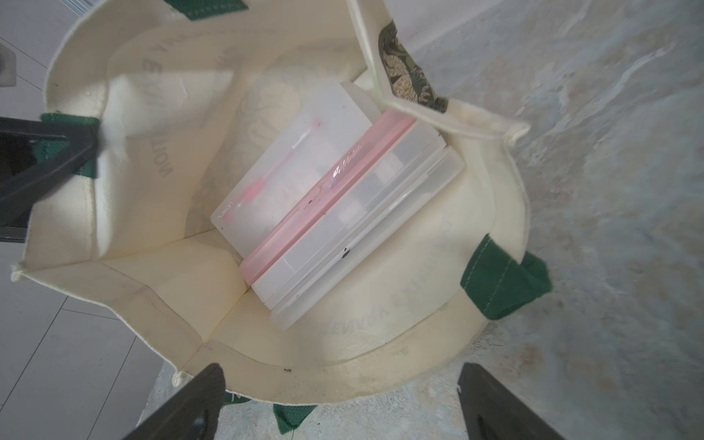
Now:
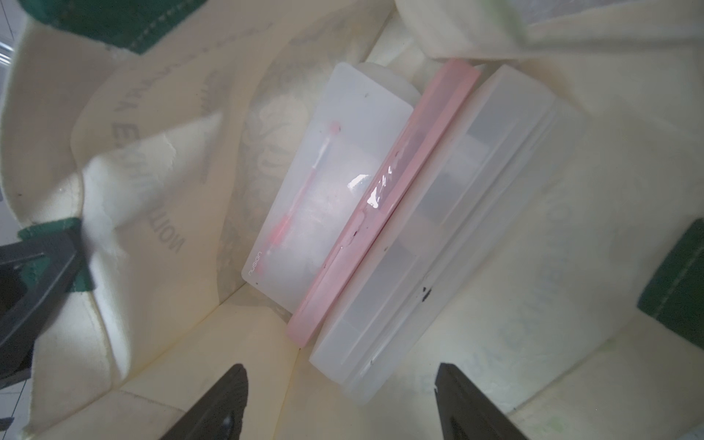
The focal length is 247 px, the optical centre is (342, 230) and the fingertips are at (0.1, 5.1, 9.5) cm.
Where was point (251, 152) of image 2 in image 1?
[245, 119]
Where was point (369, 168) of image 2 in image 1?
[332, 159]
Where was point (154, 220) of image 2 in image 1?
[156, 143]
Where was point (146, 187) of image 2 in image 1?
[157, 115]
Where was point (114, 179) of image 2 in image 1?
[134, 99]
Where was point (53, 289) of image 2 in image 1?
[66, 166]
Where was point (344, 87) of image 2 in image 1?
[329, 96]
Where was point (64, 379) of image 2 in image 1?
[54, 240]
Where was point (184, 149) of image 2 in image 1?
[194, 97]
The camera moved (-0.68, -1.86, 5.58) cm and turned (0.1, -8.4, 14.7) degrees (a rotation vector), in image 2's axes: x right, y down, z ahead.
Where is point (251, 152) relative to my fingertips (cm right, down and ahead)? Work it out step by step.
Same point in image 1: (245, 119)
Lens distortion: small, but non-square pixels can throw off triangulation
Depth by eye ~ 22.3 cm
Right of the camera ~ -8.2 cm
Down from the camera ~ -6.6 cm
From the fingertips = (right, down, depth) - fingertips = (-8.2, -6.6, 22.3) - (0.1, 5.1, 9.5) = (-8.3, -11.7, 12.8) cm
Would the fingertips close on that exact spot? no
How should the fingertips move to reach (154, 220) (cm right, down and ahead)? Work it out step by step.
Same point in image 1: (156, 143)
Lens distortion: small
With the camera's turn undone = (156, 143) rotated by (-0.1, 8.4, -14.7) degrees = (193, 193)
Disparity in x = 193 - 154 = 39 px
Pixels from centre = 193 - 342 = -149 px
Depth = (focal length * move right - pixels from centre * move ahead) / disparity = (247 * (-0.68) - (-149) * 5.58) / 39 = (-167.96 - (-831.42)) / 39 = 663.46 / 39 = 17.0 cm
Right of the camera = (x - centre x) * depth / focal length = (154 - 342) * 17.0 / 247 = -12.9 cm
Down from the camera = (y - centre y) * depth / focal length = (220 - 230) * 17.0 / 247 = -0.7 cm
From the fingertips = (right, down, depth) - fingertips = (-12.9, -0.7, 17.0) - (0.1, 5.1, 9.5) = (-13.0, -5.8, 7.5) cm
Would the fingertips close on that exact spot? no
